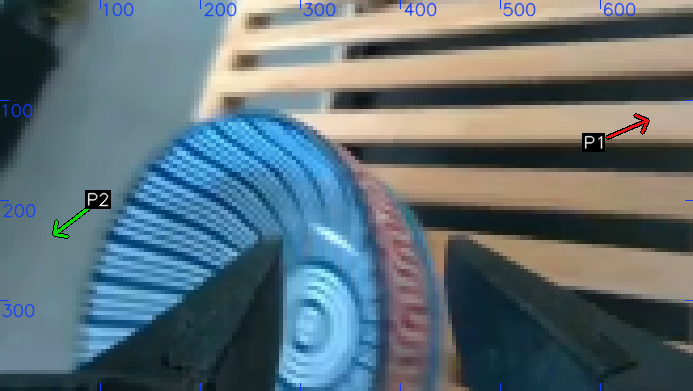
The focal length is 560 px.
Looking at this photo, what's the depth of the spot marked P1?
Roughly 19.9 centimetres.
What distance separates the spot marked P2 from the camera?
200.8 centimetres or so.
